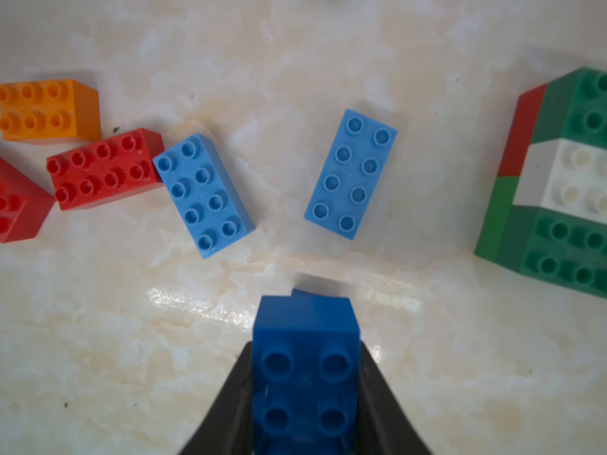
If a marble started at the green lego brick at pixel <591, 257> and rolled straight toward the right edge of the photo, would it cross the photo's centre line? no
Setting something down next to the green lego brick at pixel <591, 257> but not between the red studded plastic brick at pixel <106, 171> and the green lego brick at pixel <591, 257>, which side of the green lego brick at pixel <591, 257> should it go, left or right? right
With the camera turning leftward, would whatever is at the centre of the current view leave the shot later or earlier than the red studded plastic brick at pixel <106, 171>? earlier
